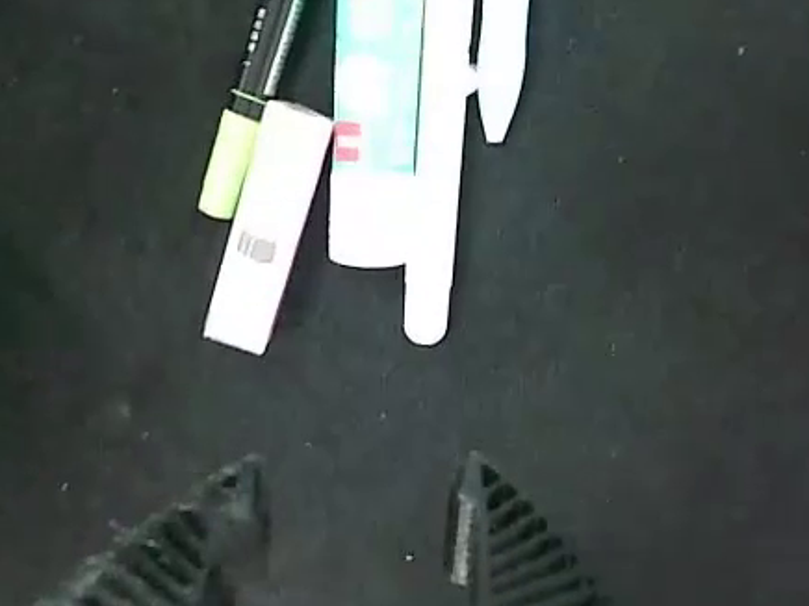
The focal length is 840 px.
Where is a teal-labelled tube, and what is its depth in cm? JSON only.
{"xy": [379, 88], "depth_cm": 20.2}
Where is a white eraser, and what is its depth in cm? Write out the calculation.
Location: (264, 234)
Edges: (234, 346), (303, 106)
Span in the image = √((303 - 234)² + (346 - 106)²) = 250 px
Physical span ≈ 6.3 cm
Depth = focal length · physical span / span in the image = 840 · 6.3 / 250 = 21.2 cm
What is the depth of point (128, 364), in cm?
23.6
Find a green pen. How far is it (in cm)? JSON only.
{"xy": [256, 95], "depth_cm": 20.7}
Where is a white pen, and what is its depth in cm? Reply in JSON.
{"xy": [462, 123], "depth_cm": 21.1}
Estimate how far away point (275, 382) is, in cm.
23.6
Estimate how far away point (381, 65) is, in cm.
20.1
